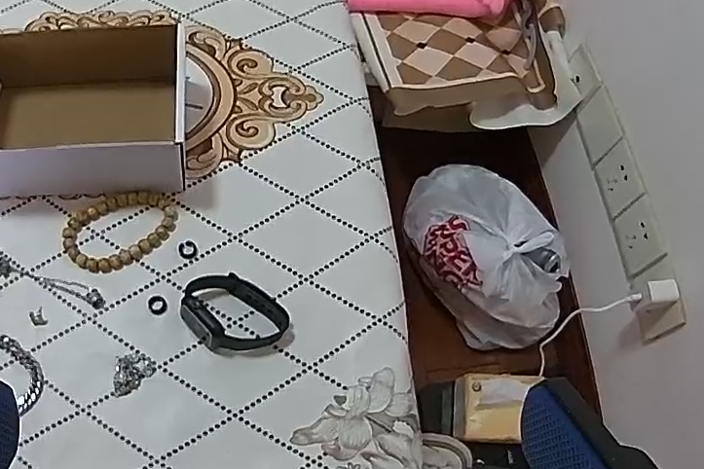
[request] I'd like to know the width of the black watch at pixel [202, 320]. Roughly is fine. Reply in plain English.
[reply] Approximately 7 centimetres.
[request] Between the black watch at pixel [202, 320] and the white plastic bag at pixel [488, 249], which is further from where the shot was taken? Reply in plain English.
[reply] The white plastic bag is further.
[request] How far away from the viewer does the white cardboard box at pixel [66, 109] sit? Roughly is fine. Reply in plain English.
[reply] I'd say 51 centimetres.
